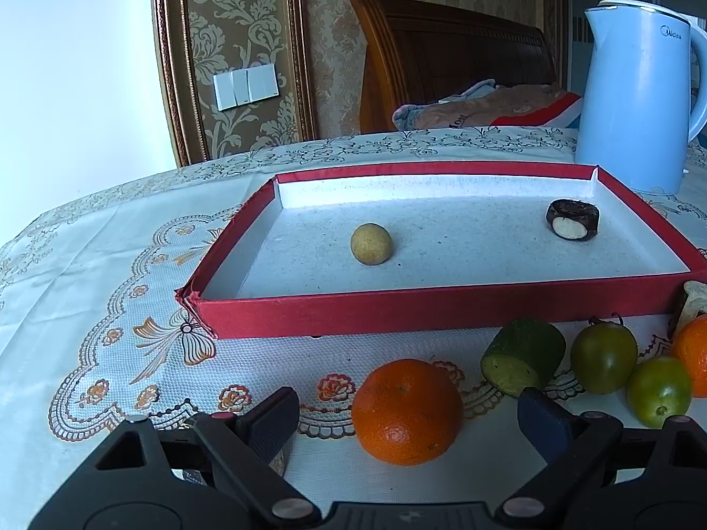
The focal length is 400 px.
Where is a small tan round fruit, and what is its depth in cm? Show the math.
Position in the image: (370, 243)
Edges: (350, 244), (393, 244)
Size in the image = 393 − 350 = 43 px
Actual size ≈ 2.9 cm
Distance = focal length × actual size ÷ size in the image = 400 × 2.9 ÷ 43 = 27.0 cm
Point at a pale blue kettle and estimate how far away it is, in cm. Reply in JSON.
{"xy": [644, 96], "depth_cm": 34.1}
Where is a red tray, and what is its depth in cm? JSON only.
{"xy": [413, 311], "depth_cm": 19.9}
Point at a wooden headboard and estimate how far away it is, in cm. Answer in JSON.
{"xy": [439, 48], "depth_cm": 124.1}
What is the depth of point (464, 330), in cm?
21.3
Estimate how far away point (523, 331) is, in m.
0.171
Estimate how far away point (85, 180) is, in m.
0.600
